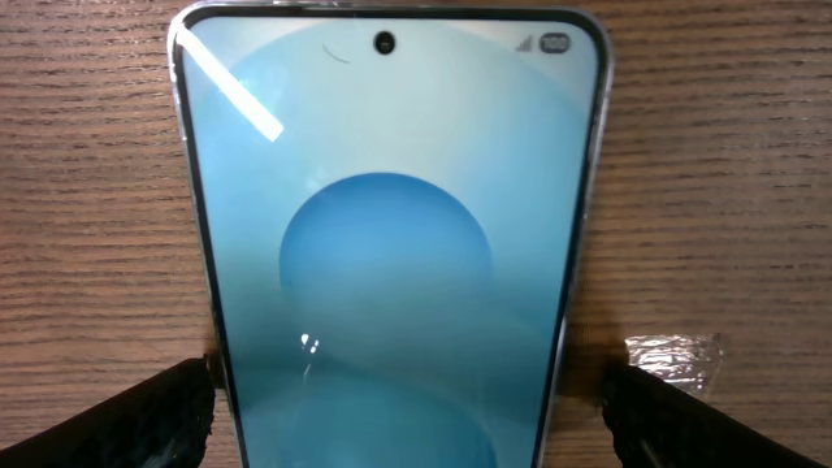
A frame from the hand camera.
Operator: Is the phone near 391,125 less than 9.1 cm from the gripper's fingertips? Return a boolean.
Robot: true
